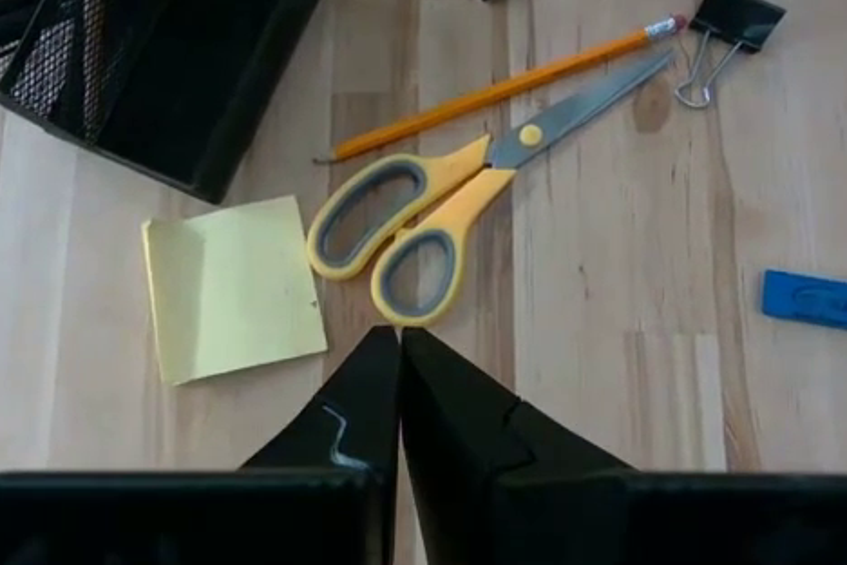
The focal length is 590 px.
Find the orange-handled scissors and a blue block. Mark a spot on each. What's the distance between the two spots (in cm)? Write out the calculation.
Orange-handled scissors: at (482, 165), depth ~ 27.4 cm
Blue block: at (827, 303), depth ~ 24.7 cm
Gap in the image plane ~ 15.5 cm
Depth gap = 27.4 - 24.7 = 2.7 cm
Distance = sqrt(gap in the image plane**2 + depth gap**2) = sqrt(15.5**2 + 2.7**2) = 15.7 cm
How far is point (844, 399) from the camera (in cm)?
24.4
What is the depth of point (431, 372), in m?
0.084
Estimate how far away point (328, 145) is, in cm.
28.9
